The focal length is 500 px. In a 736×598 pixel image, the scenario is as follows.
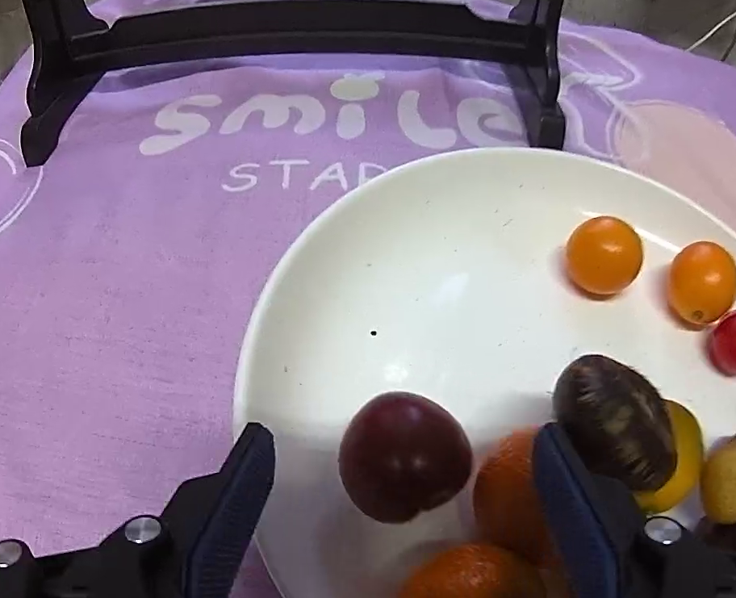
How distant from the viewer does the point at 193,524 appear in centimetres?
7.8

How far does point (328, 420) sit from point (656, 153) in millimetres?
270

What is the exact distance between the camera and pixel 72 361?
18.6 centimetres

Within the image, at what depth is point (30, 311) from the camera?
0.655 feet

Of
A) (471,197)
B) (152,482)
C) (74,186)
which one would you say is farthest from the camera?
(74,186)

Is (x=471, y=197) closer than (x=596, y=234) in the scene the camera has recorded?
No

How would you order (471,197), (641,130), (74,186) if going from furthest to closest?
1. (641,130)
2. (74,186)
3. (471,197)

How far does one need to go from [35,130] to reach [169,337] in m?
0.21

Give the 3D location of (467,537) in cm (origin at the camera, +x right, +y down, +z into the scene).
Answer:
(3.2, 7.9, 14.9)

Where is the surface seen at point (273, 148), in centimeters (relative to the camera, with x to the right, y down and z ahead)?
(-5.3, -8.3, 26.2)

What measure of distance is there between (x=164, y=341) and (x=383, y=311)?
92 mm

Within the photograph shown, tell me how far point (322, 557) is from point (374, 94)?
267mm

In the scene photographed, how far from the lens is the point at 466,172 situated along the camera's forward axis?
22.3 cm

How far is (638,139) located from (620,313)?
15.8 cm

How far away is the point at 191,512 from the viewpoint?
0.267 ft

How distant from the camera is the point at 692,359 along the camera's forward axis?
19.1 cm

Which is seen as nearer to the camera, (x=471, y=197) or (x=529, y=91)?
(x=471, y=197)

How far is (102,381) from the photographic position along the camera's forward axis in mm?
182

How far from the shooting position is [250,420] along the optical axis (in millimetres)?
144

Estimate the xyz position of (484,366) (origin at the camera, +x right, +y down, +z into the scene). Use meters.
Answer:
(0.046, 0.027, 0.190)

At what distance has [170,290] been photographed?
0.21m

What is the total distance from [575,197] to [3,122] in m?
0.40
